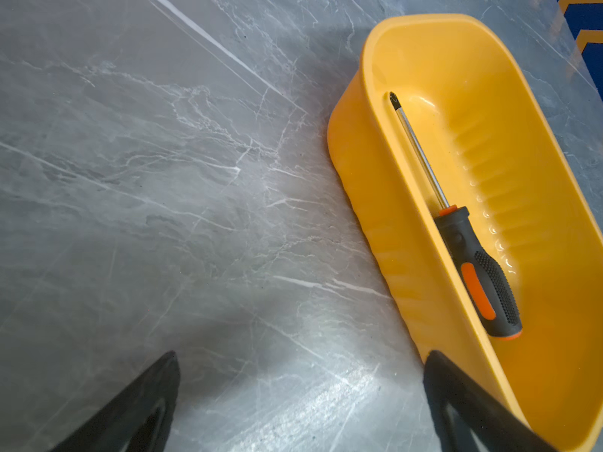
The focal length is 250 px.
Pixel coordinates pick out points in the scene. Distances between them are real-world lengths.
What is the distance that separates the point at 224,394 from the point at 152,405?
65mm

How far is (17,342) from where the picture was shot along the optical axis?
0.109 meters

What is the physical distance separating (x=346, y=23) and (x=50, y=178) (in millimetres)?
243

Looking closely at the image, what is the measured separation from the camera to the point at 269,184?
16.6cm

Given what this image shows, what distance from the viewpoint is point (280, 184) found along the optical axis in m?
0.169

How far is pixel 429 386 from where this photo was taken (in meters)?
0.094

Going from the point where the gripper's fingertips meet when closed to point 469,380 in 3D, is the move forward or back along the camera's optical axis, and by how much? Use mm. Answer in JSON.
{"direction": "back", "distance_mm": 18}

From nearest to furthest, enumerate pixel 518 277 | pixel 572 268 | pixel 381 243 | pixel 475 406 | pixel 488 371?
pixel 475 406 → pixel 488 371 → pixel 381 243 → pixel 572 268 → pixel 518 277

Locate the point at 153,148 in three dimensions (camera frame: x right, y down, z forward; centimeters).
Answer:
(-8.3, -4.1, 14.4)

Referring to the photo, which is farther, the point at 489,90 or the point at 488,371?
the point at 489,90

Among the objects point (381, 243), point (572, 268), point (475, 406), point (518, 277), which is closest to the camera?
point (475, 406)

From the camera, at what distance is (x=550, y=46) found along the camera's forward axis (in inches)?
15.88

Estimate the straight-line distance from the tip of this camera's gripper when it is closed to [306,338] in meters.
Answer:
0.062

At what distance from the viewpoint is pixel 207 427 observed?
12.8cm

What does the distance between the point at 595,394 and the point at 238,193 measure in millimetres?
244

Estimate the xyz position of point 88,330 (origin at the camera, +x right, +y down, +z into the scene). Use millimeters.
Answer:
(-98, 45, 118)

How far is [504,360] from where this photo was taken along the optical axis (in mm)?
194

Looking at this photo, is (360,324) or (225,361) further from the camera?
(360,324)

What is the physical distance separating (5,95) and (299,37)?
0.181 meters

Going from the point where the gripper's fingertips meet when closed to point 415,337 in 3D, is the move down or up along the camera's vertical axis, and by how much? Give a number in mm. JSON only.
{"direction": "down", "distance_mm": 22}

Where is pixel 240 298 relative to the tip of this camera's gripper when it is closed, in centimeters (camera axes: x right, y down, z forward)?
(-3.6, -1.1, 5.1)

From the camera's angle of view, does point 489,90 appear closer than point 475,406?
No

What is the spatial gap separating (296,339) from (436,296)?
83 mm

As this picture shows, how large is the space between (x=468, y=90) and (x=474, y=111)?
0.060ft

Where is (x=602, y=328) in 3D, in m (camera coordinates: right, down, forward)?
(0.217, 0.069, 0.180)

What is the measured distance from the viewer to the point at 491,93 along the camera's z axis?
0.681 ft

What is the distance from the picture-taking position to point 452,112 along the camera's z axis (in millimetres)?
235
